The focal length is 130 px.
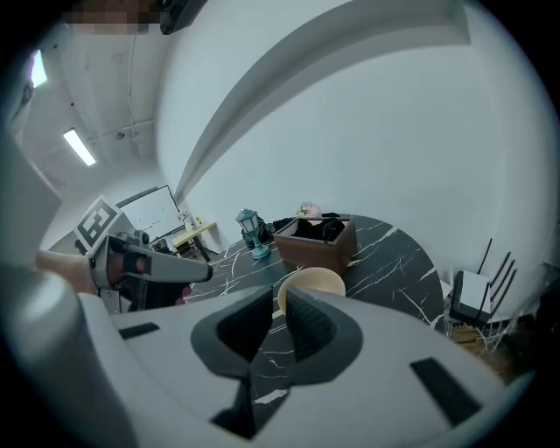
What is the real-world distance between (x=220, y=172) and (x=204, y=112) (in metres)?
0.516

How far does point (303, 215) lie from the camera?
1.778 feet

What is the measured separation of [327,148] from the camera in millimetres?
503

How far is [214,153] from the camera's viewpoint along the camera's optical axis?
1.003 metres

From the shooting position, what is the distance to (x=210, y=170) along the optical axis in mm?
1159

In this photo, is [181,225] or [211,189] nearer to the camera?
[211,189]

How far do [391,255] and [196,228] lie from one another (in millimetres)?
2065

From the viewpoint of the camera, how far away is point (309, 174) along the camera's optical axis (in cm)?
61.0

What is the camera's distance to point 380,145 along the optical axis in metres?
0.377

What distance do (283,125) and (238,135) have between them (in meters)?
0.368

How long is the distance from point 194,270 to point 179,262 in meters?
0.020

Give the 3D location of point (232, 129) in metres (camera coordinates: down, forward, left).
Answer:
(-0.633, 0.772, 0.329)

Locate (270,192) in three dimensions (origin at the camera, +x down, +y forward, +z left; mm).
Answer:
(-188, 814, 59)

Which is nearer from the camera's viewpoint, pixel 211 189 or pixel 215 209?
pixel 211 189

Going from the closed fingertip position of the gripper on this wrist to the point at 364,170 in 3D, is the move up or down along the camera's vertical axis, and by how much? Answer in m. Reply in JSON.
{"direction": "up", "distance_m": 0.259}

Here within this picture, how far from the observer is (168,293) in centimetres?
12.4

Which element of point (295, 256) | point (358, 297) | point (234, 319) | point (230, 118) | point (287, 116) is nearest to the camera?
point (234, 319)

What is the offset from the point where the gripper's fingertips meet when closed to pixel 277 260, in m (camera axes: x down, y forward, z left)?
(0.073, 0.321, 0.001)

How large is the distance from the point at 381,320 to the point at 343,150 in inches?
22.82

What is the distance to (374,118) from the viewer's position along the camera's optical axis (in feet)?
1.122

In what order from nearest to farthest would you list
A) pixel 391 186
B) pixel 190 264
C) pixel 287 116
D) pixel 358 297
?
pixel 190 264 → pixel 358 297 → pixel 391 186 → pixel 287 116

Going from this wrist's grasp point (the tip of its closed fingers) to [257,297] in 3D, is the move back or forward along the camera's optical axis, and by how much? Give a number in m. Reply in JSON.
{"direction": "back", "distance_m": 0.025}

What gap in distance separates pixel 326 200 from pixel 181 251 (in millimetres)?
2992

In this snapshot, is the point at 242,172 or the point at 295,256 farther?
the point at 242,172

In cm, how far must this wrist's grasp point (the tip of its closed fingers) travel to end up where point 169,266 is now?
11.7

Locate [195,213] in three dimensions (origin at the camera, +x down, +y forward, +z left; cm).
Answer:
(-14.3, 208.1, 147.9)

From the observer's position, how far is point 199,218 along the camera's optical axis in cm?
183.1
